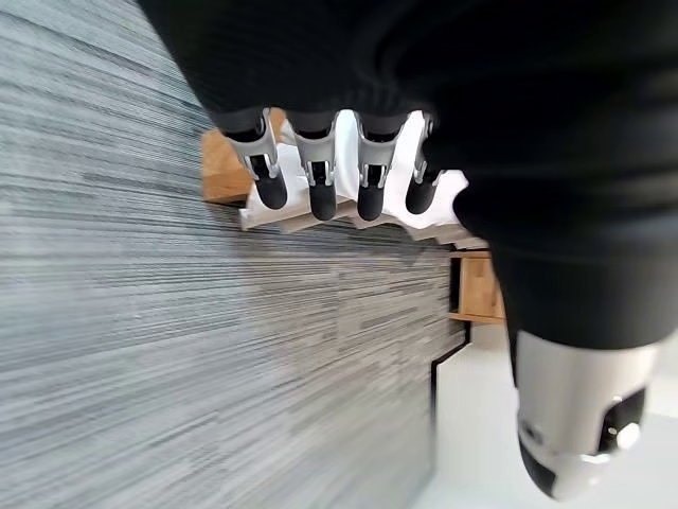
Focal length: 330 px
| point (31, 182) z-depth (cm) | 46.8 |
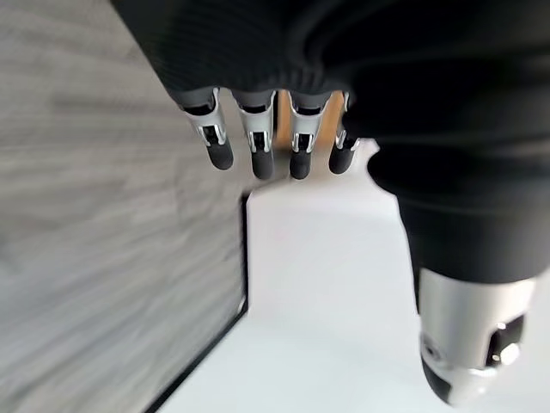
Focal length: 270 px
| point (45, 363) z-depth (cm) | 60.5 |
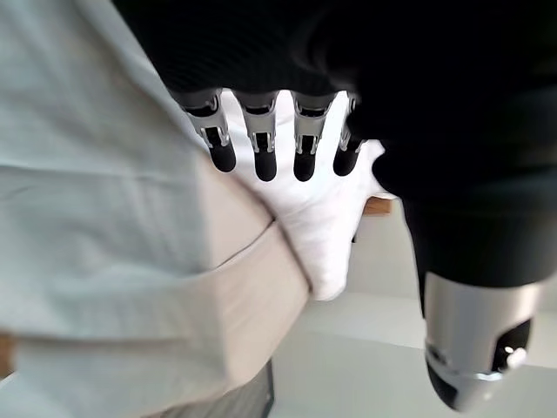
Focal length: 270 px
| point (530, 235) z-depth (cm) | 6.6 |
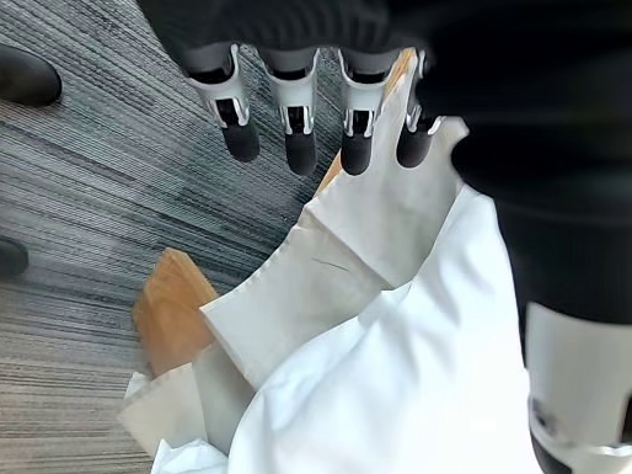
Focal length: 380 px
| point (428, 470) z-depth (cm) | 25.0 |
